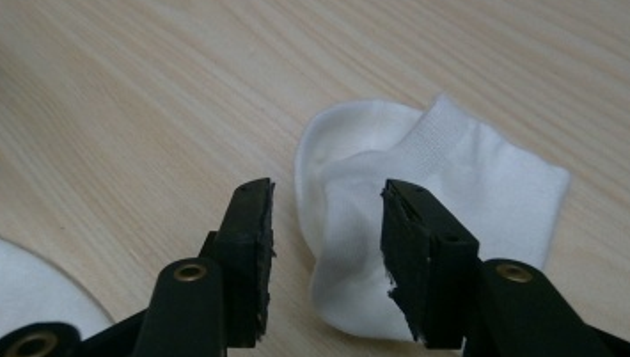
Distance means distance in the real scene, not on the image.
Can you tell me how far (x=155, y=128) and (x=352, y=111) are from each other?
0.082 metres

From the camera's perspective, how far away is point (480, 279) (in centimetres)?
6.9

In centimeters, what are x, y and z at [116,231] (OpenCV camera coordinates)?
(-7.5, 2.0, 14.0)

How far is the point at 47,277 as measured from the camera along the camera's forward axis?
129 mm

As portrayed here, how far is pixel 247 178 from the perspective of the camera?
0.153 metres

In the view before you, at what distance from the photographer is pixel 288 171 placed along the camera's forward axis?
6.14 inches

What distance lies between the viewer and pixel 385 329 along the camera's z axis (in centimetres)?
12.4

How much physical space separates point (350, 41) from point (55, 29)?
0.139 m

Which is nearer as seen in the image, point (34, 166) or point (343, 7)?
point (34, 166)

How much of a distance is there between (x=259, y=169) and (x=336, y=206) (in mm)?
48

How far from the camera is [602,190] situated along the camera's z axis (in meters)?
0.164

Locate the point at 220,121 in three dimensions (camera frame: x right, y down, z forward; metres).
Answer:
(-0.040, -0.024, 0.162)

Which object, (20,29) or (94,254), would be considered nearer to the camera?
(94,254)

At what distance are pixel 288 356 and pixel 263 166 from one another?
72 mm

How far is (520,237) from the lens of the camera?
0.451ft

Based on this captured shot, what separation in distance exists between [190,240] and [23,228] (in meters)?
0.063

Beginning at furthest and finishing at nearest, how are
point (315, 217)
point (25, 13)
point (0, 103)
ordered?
1. point (25, 13)
2. point (0, 103)
3. point (315, 217)

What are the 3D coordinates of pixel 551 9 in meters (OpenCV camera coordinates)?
(0.120, -0.086, 0.204)

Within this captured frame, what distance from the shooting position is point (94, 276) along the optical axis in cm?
13.3

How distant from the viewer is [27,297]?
0.410 feet

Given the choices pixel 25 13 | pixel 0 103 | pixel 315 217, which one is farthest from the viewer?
pixel 25 13

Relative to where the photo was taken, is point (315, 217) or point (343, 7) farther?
point (343, 7)
